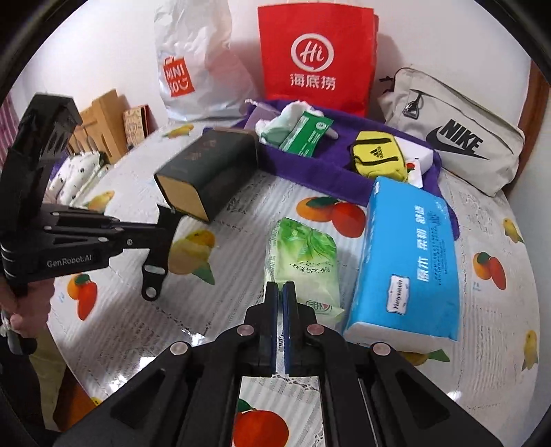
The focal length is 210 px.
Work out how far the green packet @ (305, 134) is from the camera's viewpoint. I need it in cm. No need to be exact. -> 31
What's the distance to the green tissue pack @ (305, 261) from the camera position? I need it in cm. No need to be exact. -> 15
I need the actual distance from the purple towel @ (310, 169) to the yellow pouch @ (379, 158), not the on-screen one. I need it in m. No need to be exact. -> 0.10
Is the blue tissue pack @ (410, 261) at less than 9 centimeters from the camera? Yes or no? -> no
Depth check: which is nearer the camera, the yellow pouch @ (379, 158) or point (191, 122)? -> yellow pouch @ (379, 158)
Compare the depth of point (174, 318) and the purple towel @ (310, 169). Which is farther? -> purple towel @ (310, 169)
